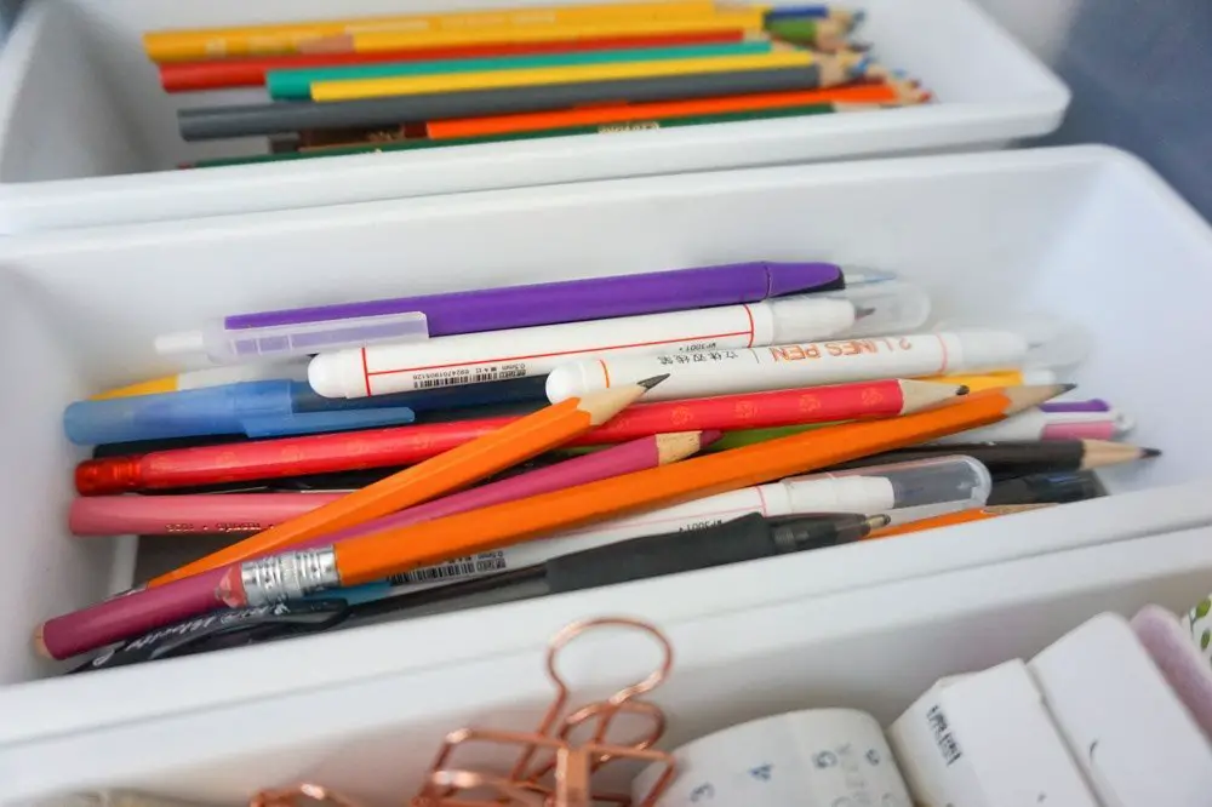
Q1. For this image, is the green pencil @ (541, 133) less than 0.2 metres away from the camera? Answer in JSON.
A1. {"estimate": false}

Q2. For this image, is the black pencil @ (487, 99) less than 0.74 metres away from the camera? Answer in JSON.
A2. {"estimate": true}

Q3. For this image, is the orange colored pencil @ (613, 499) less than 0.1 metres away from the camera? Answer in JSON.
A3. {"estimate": false}

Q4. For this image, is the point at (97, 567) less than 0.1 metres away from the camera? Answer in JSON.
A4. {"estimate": false}

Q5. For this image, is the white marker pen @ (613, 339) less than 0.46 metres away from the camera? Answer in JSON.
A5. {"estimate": true}

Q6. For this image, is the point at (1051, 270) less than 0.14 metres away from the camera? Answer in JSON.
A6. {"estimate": false}

